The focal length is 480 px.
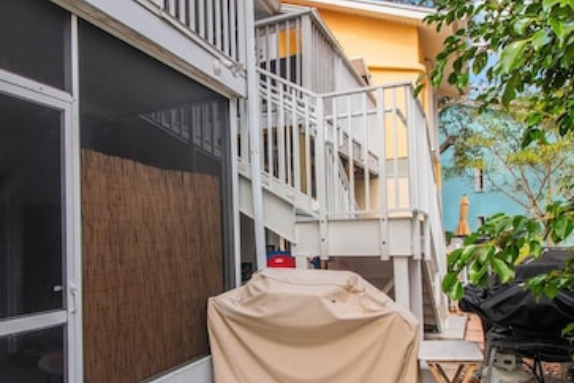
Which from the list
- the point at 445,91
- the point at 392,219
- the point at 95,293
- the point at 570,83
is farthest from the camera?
the point at 445,91

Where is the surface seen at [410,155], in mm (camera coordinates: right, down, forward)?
(1034, -285, 4251)

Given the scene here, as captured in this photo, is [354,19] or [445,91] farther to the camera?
[445,91]

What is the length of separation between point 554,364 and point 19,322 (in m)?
3.91

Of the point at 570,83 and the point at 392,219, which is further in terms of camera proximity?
the point at 392,219

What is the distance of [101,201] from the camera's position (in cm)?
275

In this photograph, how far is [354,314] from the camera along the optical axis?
3136 mm

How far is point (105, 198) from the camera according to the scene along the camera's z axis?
2.78 metres

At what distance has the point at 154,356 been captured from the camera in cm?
307

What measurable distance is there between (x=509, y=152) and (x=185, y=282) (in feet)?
33.5

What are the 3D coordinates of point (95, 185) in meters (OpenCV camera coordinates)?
(-1.12, -0.03, 2.71)

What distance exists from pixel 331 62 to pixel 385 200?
3.60 meters

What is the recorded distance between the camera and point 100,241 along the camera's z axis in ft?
8.88

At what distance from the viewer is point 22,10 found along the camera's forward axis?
239cm

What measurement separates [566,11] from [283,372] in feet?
8.62

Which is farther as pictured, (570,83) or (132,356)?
(132,356)

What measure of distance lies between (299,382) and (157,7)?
8.94 feet

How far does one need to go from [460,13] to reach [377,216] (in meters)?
2.06

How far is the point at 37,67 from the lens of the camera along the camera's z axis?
2.43 metres

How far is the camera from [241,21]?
180 inches

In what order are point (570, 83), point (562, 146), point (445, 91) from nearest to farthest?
1. point (570, 83)
2. point (562, 146)
3. point (445, 91)

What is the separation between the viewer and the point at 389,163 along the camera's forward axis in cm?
894

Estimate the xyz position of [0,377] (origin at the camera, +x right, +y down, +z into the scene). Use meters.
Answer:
(-1.32, 0.86, 2.02)
